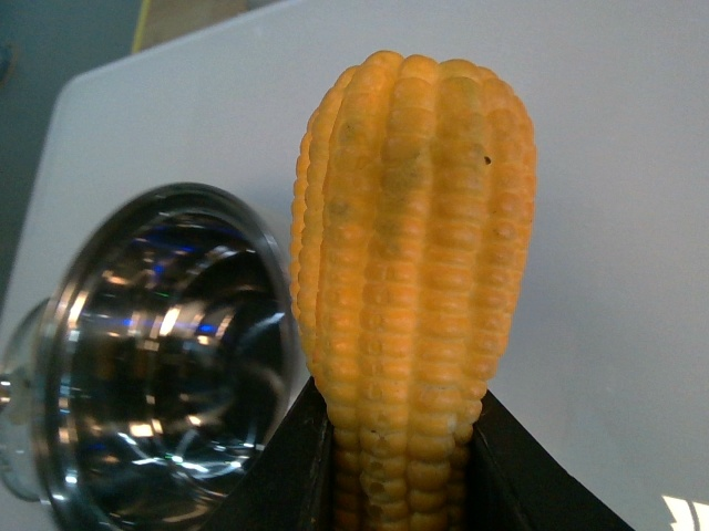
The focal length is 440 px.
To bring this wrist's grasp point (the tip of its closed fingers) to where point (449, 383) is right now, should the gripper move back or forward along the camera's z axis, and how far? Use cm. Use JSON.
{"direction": "back", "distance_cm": 3.0}

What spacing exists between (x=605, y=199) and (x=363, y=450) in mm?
316

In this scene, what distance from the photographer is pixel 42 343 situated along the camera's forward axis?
13.11 inches

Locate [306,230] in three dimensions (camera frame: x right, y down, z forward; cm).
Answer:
(-0.9, -0.7, 8.0)

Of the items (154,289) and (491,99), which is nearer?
(491,99)

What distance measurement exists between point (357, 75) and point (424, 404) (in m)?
0.06

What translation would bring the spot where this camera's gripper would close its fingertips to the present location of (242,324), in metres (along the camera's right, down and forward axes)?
(-0.106, 0.024, 0.282)

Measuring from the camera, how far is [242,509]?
5.9 centimetres

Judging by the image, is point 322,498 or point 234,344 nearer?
point 322,498

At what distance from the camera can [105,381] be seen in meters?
0.36

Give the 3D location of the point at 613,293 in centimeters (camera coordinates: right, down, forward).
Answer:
(17.8, 1.6, 30.3)

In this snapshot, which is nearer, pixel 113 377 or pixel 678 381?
pixel 678 381

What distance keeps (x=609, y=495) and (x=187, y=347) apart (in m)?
0.34

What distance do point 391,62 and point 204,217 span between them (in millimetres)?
290

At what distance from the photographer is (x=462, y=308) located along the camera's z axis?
2.78 inches

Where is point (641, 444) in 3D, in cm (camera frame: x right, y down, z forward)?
(18.2, 11.0, 27.7)

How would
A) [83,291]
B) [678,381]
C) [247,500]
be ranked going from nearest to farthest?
[247,500], [678,381], [83,291]

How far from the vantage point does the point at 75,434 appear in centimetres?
32.8

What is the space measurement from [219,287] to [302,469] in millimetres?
337

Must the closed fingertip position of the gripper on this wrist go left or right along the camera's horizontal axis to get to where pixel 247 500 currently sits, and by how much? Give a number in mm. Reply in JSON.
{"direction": "left", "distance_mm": 23}

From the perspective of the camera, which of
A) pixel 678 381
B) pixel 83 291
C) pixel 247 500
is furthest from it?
pixel 83 291

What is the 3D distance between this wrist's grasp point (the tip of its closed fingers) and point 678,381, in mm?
268

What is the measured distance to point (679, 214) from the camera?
0.29 metres

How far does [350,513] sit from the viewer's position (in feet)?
0.25

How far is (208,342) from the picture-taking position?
0.39 meters

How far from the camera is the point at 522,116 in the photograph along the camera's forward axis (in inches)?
2.95

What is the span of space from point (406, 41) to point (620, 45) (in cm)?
18.9
